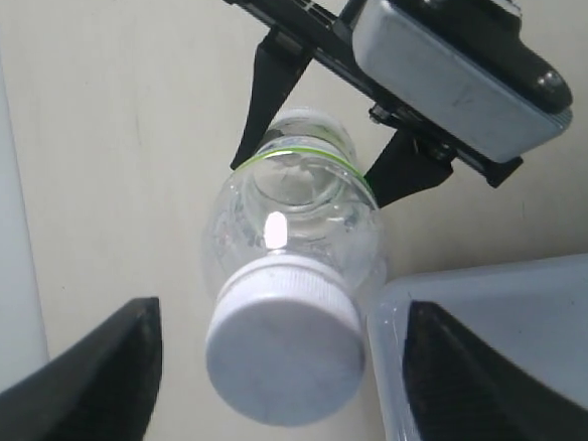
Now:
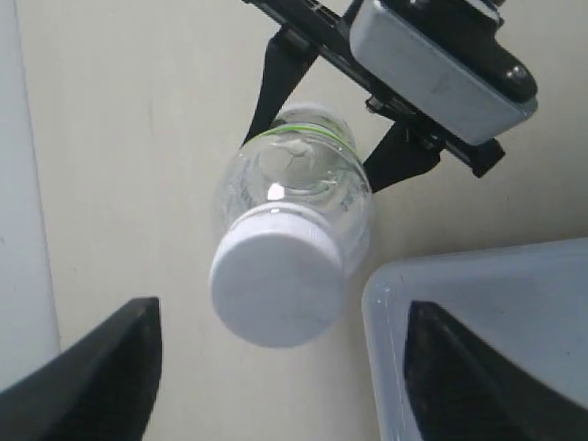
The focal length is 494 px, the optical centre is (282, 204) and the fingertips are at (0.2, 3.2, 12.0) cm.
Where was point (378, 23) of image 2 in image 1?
[387, 27]
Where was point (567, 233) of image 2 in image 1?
out of view
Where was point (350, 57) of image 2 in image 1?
[352, 64]
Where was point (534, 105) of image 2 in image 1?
[568, 116]
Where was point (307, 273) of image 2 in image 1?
[317, 342]
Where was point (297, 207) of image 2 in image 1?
[303, 261]
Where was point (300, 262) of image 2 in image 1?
[309, 330]
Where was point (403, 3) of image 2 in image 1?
[415, 3]
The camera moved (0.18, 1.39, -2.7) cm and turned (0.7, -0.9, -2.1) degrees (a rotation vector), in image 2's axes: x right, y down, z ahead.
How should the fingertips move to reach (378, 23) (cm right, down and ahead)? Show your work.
Same point in image 1: (387, 27)
Lens distortion: small
With the camera's turn undone = (387, 27) rotated by (-0.7, 0.9, 2.1) degrees = (401, 37)
Parallax in x = 401 - 378 = 23 px
Pixels from centre = 401 - 282 = 119 px
Depth = (focal length · move right - pixels from centre · move ahead) / parallax = (494 · 0.18 - 119 · (-2.7)) / 23 = (88.92 - (-321.3)) / 23 = 410.22 / 23 = 17.8 cm
Right of the camera = (x - centre x) · depth / focal length = (378 - 282) · 17.8 / 494 = 3.5 cm
Down from the camera = (y - centre y) · depth / focal length = (23 - 204) · 17.8 / 494 = -6.5 cm
From the fingertips = (right, down, depth) - fingertips = (3.5, -6.5, 17.8) - (0.2, 3.2, 12.0) = (3.3, -9.7, 5.8) cm
Between the fingers? no
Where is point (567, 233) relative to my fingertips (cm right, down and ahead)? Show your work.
Same point in image 1: out of view, so can't triangulate
Estimated depth ≈ 30.5 cm
Right of the camera ≈ 17.3 cm
Down from the camera ≈ 1.8 cm
From the fingertips = (right, down, depth) - fingertips = (17.3, 1.8, 30.5) - (0.2, 3.2, 12.0) = (17.1, -1.4, 18.5) cm
Between the fingers? no
